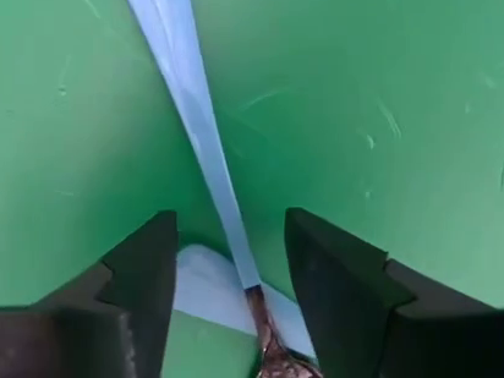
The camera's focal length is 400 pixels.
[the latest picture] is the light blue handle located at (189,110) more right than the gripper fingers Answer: no
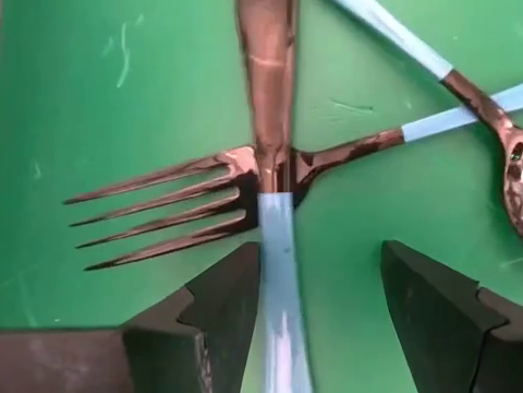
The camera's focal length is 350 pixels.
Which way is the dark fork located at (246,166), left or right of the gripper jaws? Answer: left
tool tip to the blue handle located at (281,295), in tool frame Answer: 1.4 centimetres to the left, then 0.7 centimetres down, then 0.7 centimetres back
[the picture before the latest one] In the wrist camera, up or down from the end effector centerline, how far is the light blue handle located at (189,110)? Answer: 3.3 centimetres up
